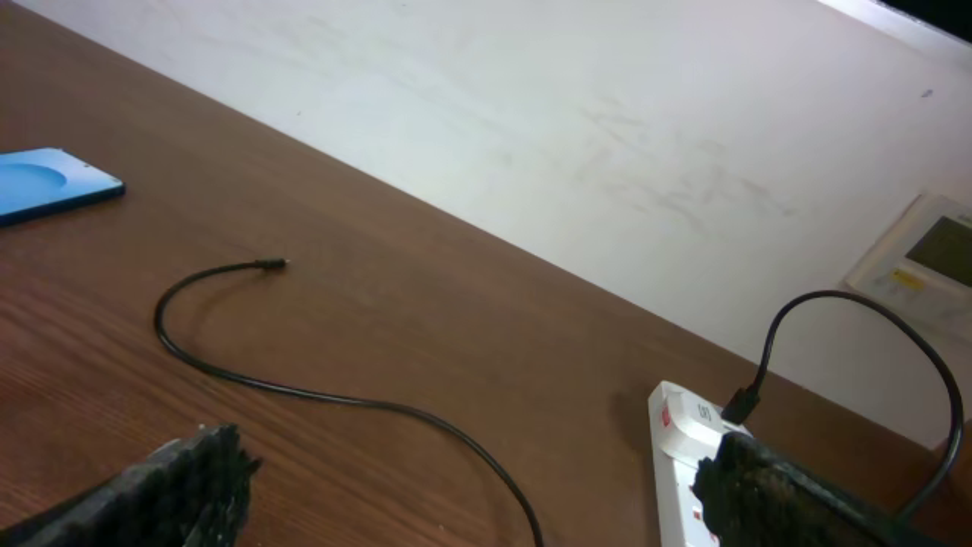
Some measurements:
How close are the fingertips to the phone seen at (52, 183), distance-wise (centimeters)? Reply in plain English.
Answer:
Measured from the fingertips, the phone seen at (52, 183) is 43.7 cm away.
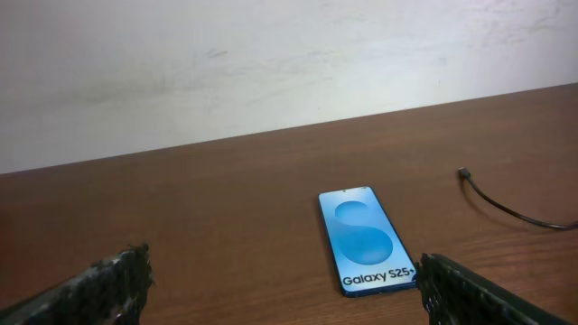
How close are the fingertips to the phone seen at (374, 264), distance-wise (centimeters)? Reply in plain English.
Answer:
Measured from the fingertips, the phone seen at (374, 264) is 22.7 cm away.
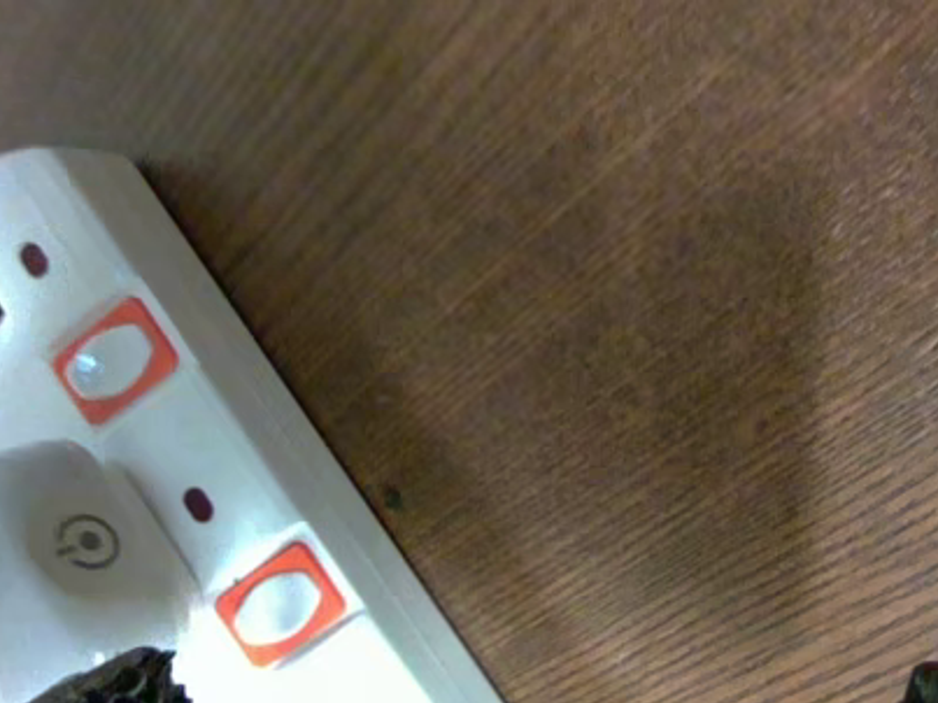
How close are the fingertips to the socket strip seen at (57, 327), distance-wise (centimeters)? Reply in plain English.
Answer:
Measured from the fingertips, the socket strip seen at (57, 327) is 11.8 cm away.
